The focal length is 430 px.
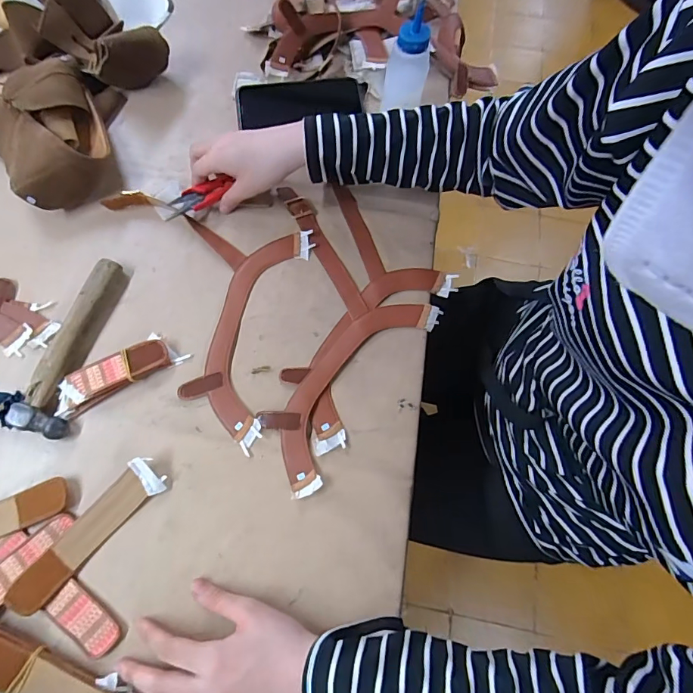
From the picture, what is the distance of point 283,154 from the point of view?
1.407 ft

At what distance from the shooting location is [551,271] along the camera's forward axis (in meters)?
1.351

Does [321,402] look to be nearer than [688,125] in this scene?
No

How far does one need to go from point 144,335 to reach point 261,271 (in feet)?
0.463

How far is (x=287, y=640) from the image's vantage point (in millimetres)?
342

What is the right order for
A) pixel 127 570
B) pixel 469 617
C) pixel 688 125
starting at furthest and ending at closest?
pixel 469 617
pixel 127 570
pixel 688 125

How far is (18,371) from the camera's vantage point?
409 millimetres

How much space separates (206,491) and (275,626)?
126 mm

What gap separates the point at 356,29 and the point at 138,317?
46.8 centimetres

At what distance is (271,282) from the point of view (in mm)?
467

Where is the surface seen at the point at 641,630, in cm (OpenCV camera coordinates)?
(63.0, 61.1, 100.6)

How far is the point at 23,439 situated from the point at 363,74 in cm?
58.0

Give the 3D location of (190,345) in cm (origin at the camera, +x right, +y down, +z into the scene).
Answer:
(-16.4, -0.1, 43.5)

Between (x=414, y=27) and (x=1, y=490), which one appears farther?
(x=414, y=27)

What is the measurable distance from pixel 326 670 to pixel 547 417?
1.028ft

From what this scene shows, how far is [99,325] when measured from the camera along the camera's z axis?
43.4 cm

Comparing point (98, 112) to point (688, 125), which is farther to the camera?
point (98, 112)

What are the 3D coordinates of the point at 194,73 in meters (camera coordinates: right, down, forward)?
(-0.207, -0.371, 0.551)

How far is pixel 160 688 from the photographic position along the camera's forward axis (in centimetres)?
33.0

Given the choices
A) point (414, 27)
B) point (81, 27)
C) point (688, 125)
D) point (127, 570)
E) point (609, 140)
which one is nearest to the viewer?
point (688, 125)

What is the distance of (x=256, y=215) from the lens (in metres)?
0.489

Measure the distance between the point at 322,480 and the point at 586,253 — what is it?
28.7cm

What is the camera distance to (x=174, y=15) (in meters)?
0.573
